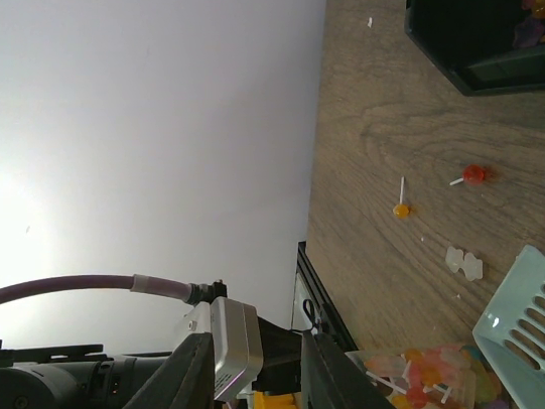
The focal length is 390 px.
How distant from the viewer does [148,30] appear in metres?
0.667

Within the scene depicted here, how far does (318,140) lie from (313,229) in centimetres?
16.8

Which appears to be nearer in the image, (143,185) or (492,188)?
(492,188)

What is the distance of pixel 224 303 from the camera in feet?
0.689

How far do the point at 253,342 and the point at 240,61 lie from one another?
1.997 ft

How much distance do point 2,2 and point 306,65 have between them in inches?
20.42

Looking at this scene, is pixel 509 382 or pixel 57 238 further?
pixel 57 238

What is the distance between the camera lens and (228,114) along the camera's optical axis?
0.741 metres

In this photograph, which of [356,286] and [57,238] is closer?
[356,286]

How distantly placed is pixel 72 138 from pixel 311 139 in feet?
1.490

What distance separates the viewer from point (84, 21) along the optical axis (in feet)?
2.111

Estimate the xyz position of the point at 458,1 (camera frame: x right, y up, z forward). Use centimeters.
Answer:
(11.6, 12.7, 25.2)

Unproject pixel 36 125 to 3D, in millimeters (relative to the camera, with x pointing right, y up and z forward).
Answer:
(-424, 142, 682)

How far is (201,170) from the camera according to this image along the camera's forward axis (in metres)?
0.769

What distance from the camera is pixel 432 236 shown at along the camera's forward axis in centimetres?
37.0

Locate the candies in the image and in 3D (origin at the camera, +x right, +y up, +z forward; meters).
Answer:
[434, 379], at (0.115, -0.124, 0.281)

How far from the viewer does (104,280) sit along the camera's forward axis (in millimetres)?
210

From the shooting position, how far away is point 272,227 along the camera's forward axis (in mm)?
839
